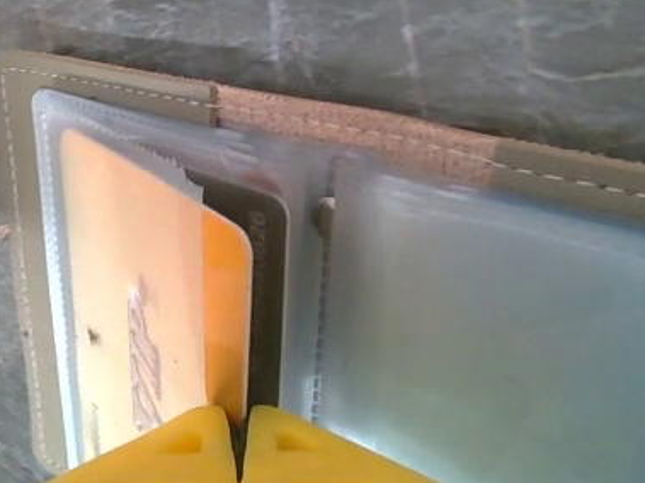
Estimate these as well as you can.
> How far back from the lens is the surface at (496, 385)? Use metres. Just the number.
0.083
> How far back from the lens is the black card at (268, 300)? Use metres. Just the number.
0.088
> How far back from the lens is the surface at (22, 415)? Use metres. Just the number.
0.179
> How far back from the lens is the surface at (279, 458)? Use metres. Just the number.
0.077
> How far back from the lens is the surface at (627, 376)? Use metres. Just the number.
0.074
